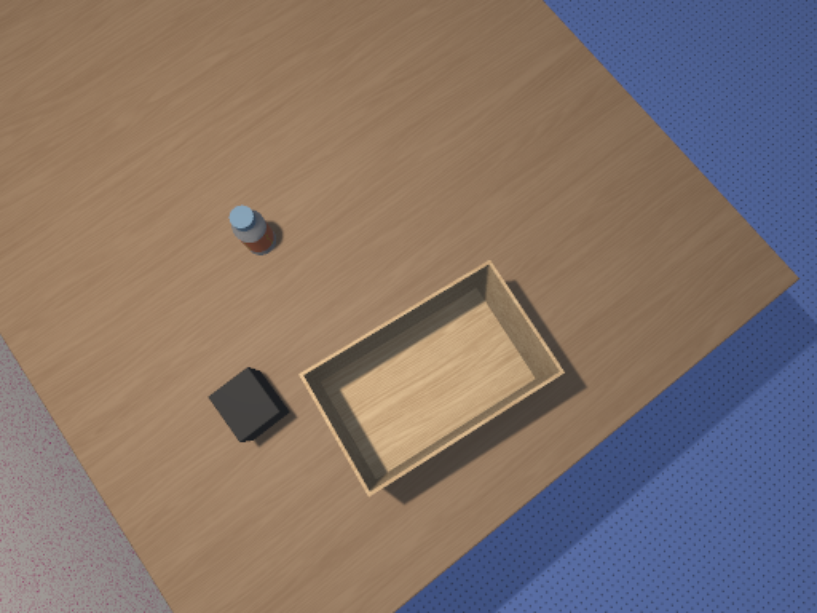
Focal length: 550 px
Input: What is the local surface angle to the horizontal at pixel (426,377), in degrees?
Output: Approximately 0°
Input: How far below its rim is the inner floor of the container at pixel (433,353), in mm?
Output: Approximately 122 mm
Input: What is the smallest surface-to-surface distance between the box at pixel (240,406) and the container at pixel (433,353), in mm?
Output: Approximately 50 mm
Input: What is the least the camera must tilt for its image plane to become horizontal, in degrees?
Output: Approximately 11°
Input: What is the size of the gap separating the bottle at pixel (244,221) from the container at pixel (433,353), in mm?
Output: Approximately 191 mm
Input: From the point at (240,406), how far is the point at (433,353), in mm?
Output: Approximately 257 mm
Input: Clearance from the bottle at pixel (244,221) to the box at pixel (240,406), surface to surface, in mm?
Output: Approximately 162 mm
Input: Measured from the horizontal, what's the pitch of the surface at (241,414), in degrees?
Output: Approximately 0°
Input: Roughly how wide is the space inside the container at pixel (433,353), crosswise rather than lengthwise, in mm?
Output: Approximately 147 mm
